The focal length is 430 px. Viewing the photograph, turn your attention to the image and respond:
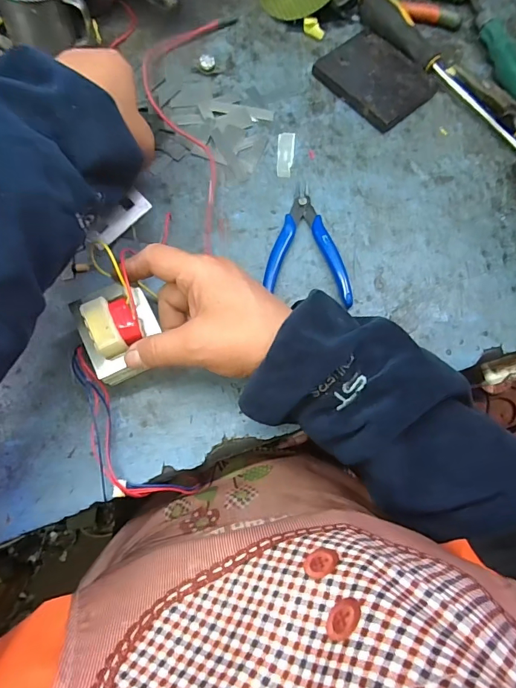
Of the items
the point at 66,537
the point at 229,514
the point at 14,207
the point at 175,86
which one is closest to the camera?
the point at 14,207

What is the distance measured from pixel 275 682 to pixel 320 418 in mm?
159

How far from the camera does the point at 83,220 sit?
11.18 inches

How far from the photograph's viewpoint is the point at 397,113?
424 millimetres

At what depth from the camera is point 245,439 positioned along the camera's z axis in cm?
35.2

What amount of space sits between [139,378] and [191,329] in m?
0.10

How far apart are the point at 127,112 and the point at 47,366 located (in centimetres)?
21.6

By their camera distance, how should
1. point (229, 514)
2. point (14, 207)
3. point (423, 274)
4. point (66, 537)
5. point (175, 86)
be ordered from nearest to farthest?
point (14, 207) < point (229, 514) < point (423, 274) < point (175, 86) < point (66, 537)

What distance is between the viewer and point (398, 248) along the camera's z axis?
0.40m

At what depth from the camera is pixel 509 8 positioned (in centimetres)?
48.7

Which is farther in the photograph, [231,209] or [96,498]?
[231,209]

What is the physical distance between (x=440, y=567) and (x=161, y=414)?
9.04 inches

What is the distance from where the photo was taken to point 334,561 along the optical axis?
19.8cm

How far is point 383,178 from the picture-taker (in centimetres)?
42.2

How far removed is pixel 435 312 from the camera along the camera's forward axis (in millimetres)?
386

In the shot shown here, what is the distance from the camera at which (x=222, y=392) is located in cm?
36.1

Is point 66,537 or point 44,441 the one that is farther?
point 66,537

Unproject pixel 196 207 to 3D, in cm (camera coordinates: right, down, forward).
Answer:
(-5.9, -13.2, 41.2)

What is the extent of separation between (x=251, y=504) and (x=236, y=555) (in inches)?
4.50

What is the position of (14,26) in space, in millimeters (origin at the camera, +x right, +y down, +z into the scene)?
(-238, -311, 417)

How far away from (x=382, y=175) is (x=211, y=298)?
24.5cm

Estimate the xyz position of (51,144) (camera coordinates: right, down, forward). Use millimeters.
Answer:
(-120, -116, 247)

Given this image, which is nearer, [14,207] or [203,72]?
[14,207]
